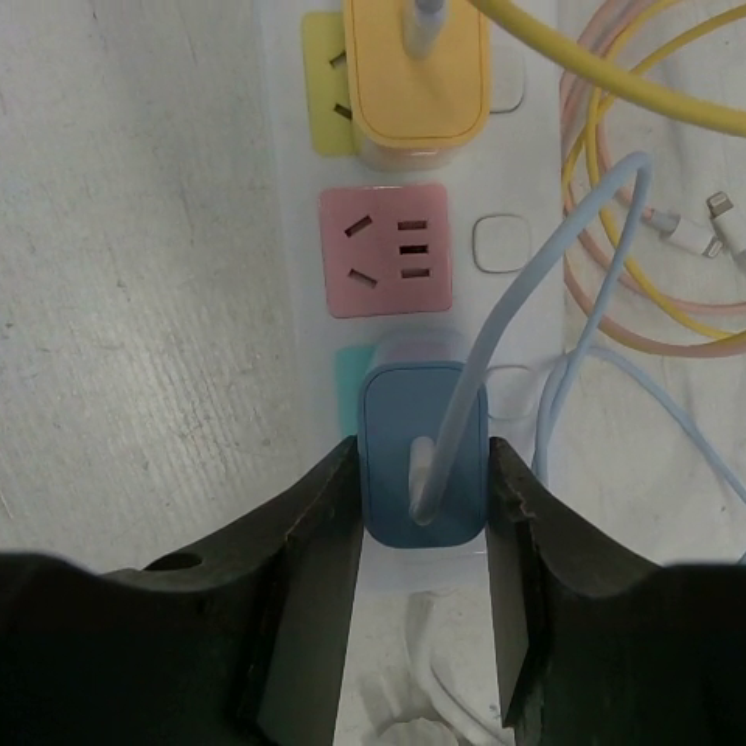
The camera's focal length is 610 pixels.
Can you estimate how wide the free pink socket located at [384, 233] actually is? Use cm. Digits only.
3.2
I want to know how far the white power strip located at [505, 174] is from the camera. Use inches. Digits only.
6.5
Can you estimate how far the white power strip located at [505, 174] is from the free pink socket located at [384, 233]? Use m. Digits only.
0.038
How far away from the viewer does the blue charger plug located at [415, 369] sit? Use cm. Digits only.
12.4
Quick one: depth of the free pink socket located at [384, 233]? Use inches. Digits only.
6.1
